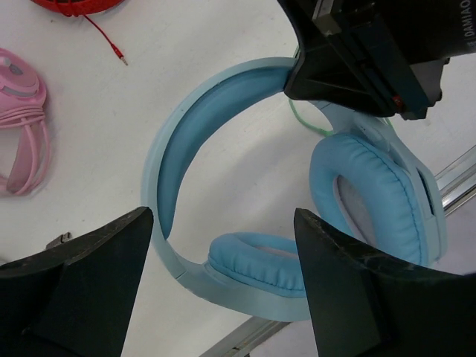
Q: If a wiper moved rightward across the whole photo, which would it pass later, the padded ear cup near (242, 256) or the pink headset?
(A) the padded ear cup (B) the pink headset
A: A
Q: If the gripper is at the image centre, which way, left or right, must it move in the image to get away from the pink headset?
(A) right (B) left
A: A
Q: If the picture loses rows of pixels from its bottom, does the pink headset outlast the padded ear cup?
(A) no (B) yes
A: B
